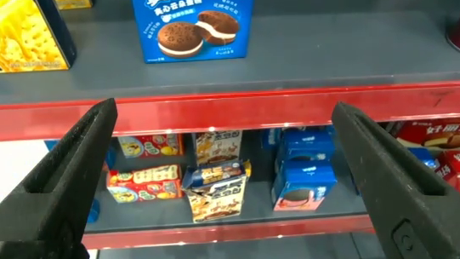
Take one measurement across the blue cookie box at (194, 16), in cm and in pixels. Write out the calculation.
Real span ~ 10.1 cm
Edges: (135, 16), (251, 16)
Span in the image = 251 - 135 = 116 px
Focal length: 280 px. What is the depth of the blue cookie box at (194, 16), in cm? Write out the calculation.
Distance = focal length * real span / span in the image = 280 * 10.1 / 116 = 24.4 cm
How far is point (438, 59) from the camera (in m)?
0.28
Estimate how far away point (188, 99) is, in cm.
25.5
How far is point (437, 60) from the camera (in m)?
0.28
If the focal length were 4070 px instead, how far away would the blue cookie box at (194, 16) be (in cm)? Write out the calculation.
Distance = focal length * real span / span in the image = 4070 * 10.1 / 116 = 354.4 cm
